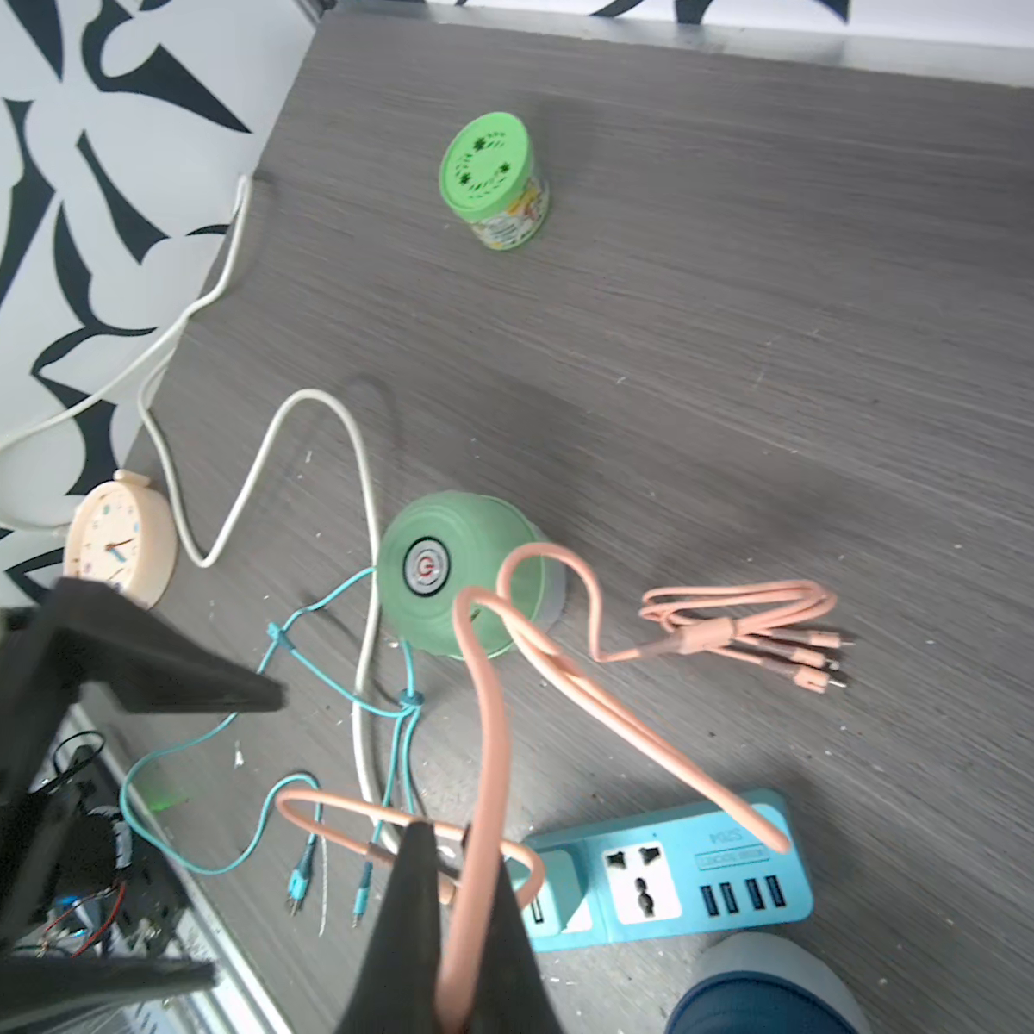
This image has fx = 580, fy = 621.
[request] If the items were numbered upward starting from the bottom of the picture, which of the mint green grinder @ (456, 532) or the blue power strip gets the smaller number?
A. the mint green grinder
B. the blue power strip
[reply] B
[request] Pick true or false: the mint green grinder is to the right of the blue power strip.
A. true
B. false
[reply] B
[request] If someone who confuses left with right were asked to point at the object on the left here, which would they point at, the blue power strip or the mint green grinder?
A. the blue power strip
B. the mint green grinder
[reply] A
[request] Sweeping upward from the bottom border of the picture, would the blue power strip be reached after the mint green grinder?
A. yes
B. no
[reply] B
